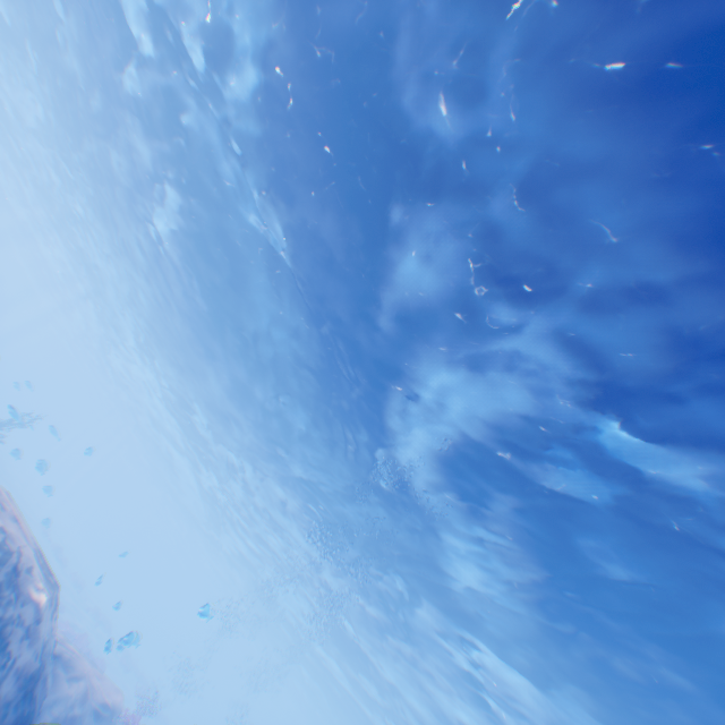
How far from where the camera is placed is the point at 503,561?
1273 centimetres

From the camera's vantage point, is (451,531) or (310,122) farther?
(451,531)

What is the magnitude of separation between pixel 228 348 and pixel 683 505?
19937mm

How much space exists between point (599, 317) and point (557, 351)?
3.89 ft

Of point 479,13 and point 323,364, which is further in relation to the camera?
point 323,364

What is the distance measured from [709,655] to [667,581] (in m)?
2.18

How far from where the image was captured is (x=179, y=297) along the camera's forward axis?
22.5m

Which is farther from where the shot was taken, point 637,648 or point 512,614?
point 512,614

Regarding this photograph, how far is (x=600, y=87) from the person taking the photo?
20.5ft

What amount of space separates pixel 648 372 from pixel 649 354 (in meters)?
0.41

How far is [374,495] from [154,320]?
2172 cm

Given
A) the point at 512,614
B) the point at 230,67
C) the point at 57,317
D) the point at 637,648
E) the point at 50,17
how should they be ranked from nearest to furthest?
the point at 637,648
the point at 230,67
the point at 512,614
the point at 50,17
the point at 57,317

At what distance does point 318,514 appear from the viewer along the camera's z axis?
2184 cm

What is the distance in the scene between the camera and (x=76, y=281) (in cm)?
4019

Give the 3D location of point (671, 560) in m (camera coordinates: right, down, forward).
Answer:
(7.48, 4.79, 8.78)

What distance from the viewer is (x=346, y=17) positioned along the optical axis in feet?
28.4

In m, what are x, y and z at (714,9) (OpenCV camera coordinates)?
(5.01, -5.03, 5.16)

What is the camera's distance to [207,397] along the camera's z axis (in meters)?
26.6

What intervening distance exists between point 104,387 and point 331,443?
5725cm

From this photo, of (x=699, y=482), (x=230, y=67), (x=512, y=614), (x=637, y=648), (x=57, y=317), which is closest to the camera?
(x=699, y=482)

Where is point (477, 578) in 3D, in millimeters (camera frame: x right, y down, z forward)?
(4473, 8395, 14102)

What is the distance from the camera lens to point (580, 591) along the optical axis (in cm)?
1102

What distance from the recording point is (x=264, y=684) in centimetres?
7981
